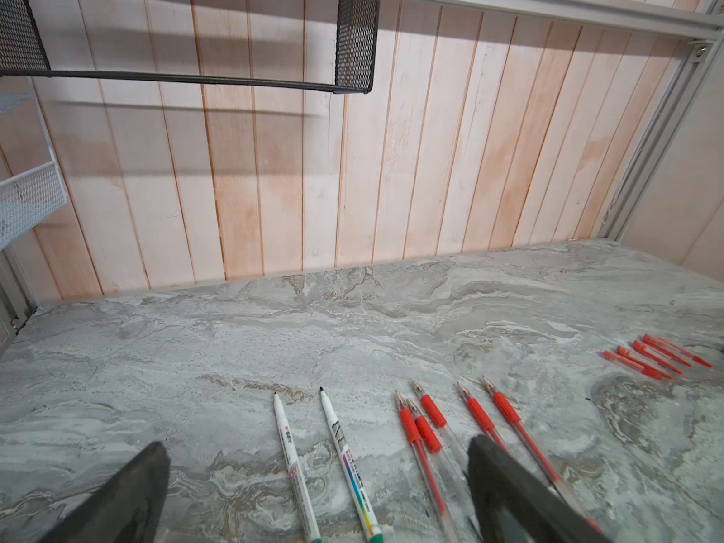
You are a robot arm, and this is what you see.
Q: need to line the fingers up with the white marker at (x=297, y=479), which way, left or right?
A: left
Q: How far is it, along the gripper's heading, from the fingertips to the white marker at (x=297, y=479)? Use cm. Leave out the unit.
A: 8.4
Q: How far do you have to raise or lower the gripper, in its own frame, to point straight at the white marker at (x=297, y=479)? Use cm. Leave out the unit. Use signs: + is down.
A: 14.6
